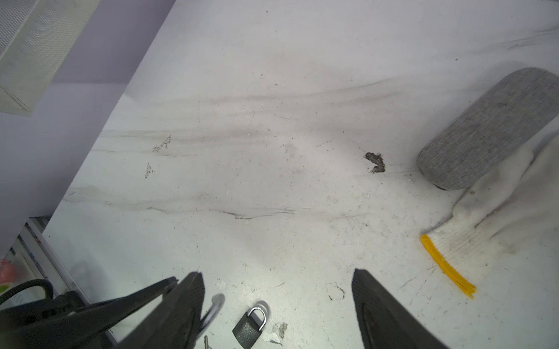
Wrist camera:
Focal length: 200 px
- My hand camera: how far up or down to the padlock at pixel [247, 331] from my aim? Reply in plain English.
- I'd say 20.9cm down.
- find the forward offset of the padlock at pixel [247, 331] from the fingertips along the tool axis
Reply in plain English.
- Approx. 8.0cm.
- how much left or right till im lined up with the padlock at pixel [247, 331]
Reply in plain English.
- Close to 3.6cm left.
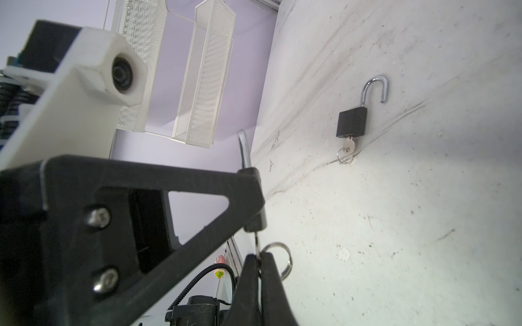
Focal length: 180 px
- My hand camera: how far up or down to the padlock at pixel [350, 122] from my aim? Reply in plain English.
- I'd say 2.9cm up.
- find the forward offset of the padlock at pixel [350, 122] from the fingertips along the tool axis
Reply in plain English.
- Approx. 13.4cm.
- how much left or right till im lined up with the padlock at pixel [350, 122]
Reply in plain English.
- Close to 10.5cm right.
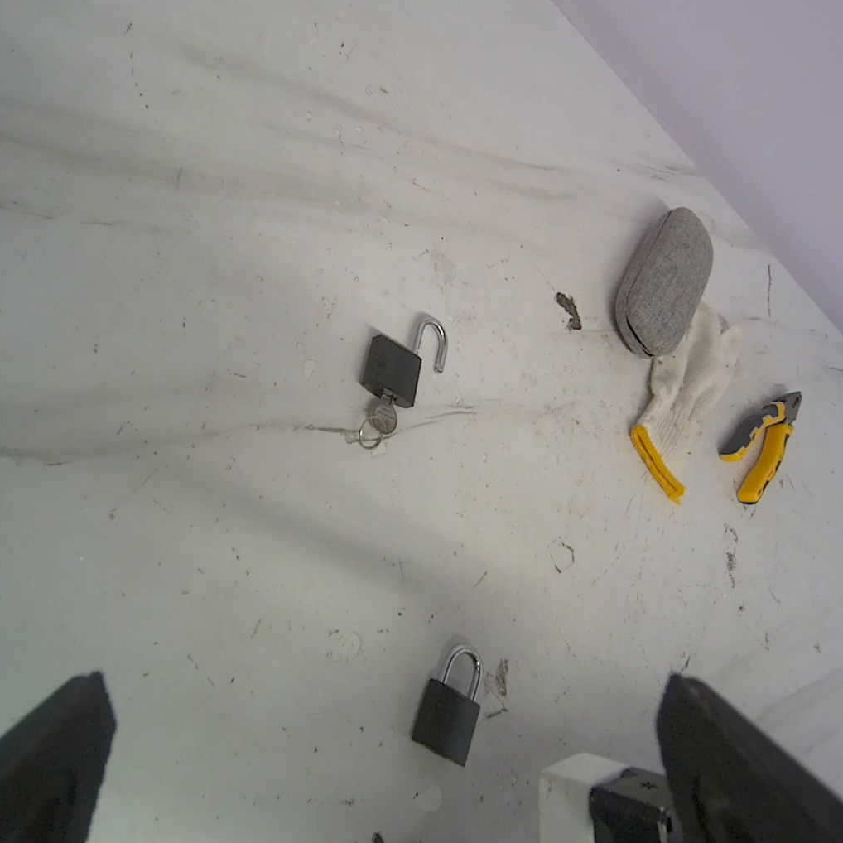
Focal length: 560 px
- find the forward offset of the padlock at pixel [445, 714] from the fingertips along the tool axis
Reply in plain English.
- Approx. 12.0cm.
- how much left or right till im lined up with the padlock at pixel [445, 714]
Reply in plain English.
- Close to 3.0cm right.
